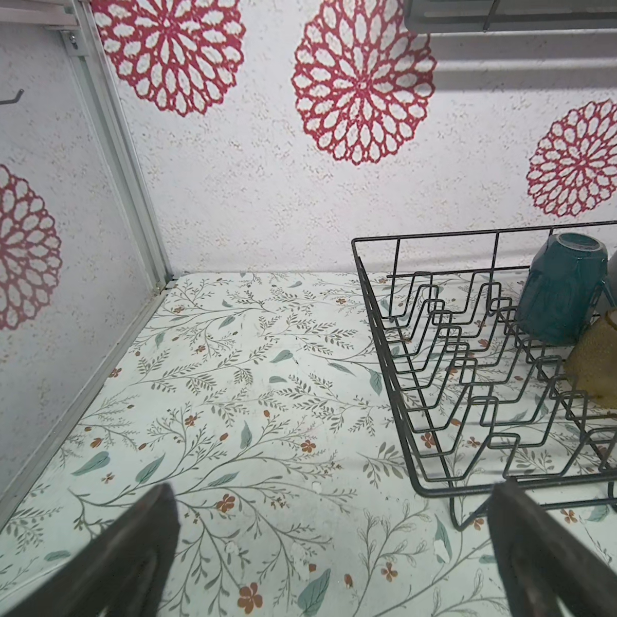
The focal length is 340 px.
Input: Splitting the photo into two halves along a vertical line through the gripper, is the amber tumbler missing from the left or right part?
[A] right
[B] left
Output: [B] left
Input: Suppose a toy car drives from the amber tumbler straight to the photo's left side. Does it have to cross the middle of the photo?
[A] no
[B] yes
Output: [B] yes
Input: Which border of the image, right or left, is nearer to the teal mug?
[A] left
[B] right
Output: [B] right
